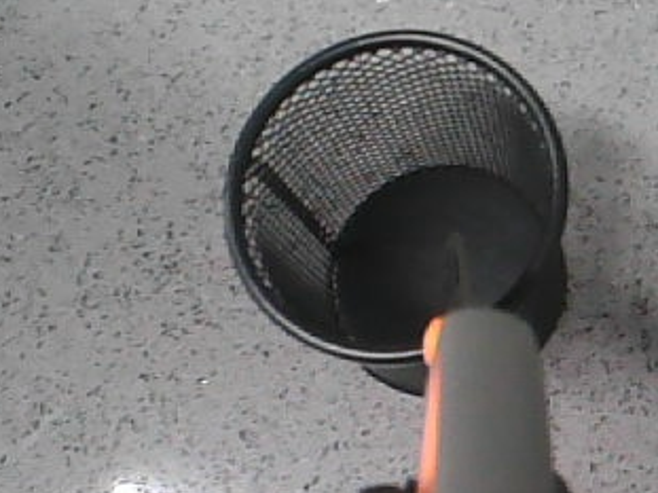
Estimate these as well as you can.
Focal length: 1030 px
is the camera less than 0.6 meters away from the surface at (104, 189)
yes
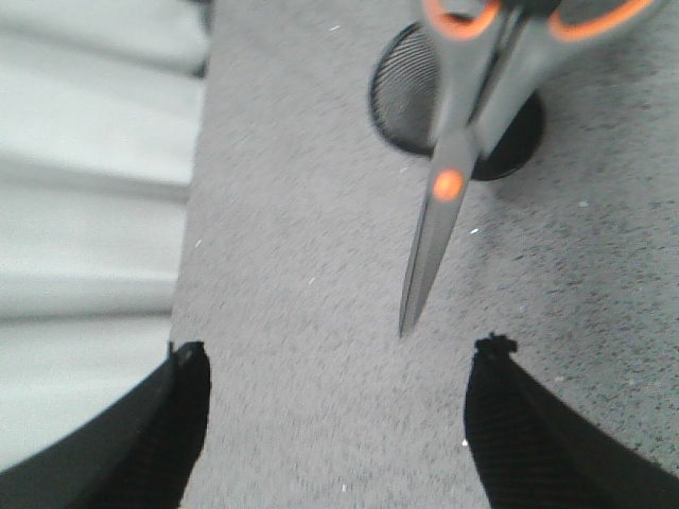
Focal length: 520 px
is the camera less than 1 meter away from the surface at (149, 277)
yes
